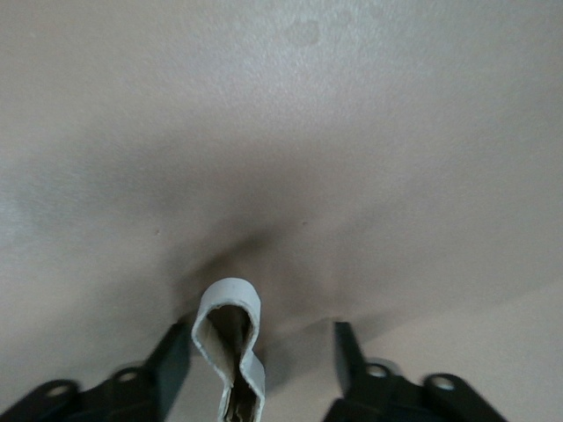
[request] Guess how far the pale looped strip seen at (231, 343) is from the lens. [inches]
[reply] 6.0
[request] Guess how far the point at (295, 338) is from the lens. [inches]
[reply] 6.2
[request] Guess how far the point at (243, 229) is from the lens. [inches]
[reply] 5.6
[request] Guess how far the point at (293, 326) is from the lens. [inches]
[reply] 6.1
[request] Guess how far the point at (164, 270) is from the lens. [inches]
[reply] 5.6
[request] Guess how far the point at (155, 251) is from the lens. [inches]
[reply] 5.5
